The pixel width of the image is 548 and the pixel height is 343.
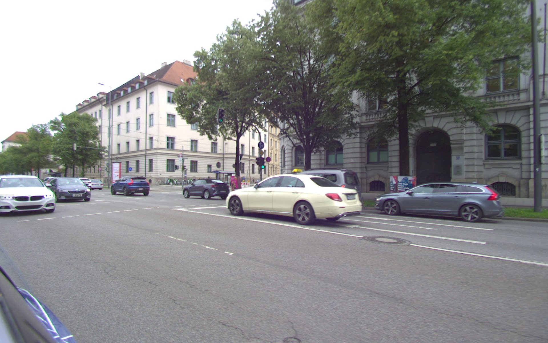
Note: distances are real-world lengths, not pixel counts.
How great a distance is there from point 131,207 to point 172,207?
5.80 feet

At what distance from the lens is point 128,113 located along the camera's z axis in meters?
59.9

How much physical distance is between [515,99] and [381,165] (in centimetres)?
962

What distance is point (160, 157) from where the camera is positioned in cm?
5139

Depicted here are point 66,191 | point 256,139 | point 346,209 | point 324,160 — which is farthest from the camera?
point 256,139

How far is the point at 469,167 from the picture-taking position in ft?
66.1

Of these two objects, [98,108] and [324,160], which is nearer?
[324,160]

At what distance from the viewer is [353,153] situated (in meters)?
26.0

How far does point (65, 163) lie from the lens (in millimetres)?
47607

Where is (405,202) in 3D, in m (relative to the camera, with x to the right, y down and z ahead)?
(5.60, 1.27, 11.80)

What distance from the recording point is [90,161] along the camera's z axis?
52.3 metres

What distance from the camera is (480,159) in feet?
65.6

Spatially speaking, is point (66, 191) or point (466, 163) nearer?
point (66, 191)

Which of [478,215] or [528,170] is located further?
[528,170]

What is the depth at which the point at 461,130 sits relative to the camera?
20258 mm

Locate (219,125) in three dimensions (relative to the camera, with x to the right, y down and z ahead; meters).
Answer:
(-3.60, -3.16, 20.58)

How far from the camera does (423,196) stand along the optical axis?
36.7 feet

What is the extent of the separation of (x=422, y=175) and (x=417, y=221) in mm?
15722

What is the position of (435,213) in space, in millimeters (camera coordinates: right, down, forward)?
(6359, 1613, 10942)

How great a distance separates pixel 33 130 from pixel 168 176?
159 feet

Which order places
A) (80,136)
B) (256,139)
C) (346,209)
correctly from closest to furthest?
(346,209)
(80,136)
(256,139)

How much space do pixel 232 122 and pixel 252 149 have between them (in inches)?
1798

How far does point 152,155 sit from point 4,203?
42606 millimetres
